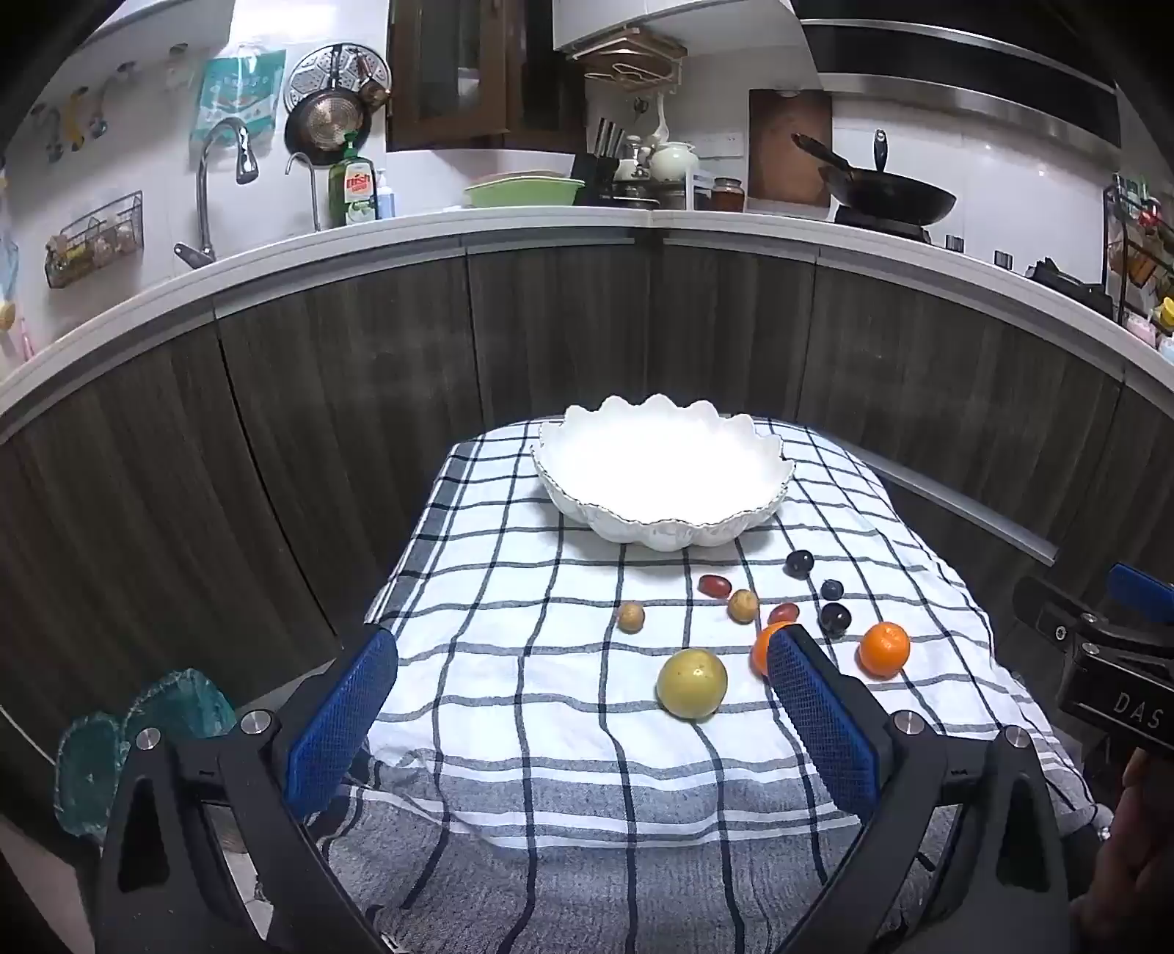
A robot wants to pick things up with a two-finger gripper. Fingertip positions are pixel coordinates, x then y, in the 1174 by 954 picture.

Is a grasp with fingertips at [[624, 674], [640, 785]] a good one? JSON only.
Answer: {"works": false, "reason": "misses"}

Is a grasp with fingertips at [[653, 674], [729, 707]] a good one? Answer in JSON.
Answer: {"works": true}

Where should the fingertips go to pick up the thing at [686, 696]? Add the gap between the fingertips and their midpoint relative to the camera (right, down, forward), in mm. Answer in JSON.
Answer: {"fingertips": [[642, 682], [736, 707]], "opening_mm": 68, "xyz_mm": [73, 132, 280]}

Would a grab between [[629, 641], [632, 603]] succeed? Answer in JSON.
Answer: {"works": true}

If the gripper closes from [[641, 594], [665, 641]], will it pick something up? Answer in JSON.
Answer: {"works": false, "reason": "slips"}

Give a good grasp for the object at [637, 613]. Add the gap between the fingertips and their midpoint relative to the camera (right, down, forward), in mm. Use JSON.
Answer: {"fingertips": [[623, 598], [643, 646]], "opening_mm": 54, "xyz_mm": [41, 96, 348]}

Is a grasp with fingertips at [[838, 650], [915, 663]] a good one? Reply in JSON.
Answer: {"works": true}

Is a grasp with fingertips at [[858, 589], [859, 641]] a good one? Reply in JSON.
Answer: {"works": false, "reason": "finger_hits_object"}

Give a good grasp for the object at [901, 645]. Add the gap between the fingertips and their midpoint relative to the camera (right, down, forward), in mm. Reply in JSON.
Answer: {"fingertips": [[848, 639], [908, 680]], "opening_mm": 65, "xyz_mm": [236, 128, 287]}

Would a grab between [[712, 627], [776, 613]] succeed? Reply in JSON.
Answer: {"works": false, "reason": "slips"}

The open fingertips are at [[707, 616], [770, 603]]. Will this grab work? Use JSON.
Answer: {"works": true}

